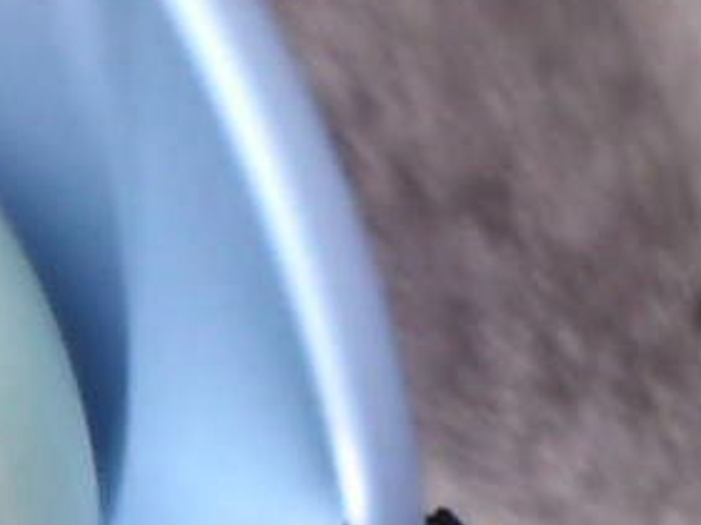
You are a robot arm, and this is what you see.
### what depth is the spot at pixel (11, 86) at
6.1 in

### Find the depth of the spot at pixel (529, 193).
4.8 in

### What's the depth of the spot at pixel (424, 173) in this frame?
5.0 in

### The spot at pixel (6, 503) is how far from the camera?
4.5 in

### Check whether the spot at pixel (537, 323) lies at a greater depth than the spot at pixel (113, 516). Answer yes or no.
No

